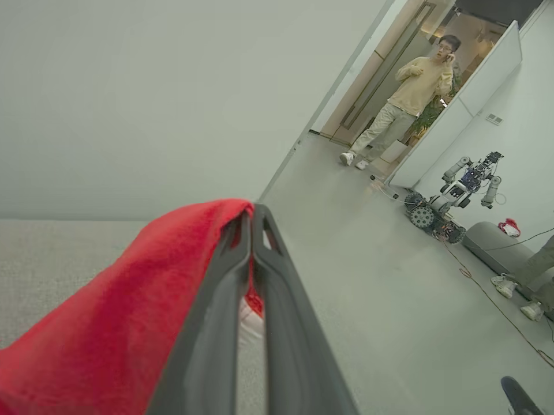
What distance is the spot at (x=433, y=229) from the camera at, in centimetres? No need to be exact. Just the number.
247
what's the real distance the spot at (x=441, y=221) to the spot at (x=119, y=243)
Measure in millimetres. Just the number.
2594
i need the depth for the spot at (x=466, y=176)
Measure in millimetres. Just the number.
2623
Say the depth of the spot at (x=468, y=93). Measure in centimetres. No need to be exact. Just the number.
260
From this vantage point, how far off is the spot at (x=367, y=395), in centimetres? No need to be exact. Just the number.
41
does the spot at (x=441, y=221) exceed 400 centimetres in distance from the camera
nope
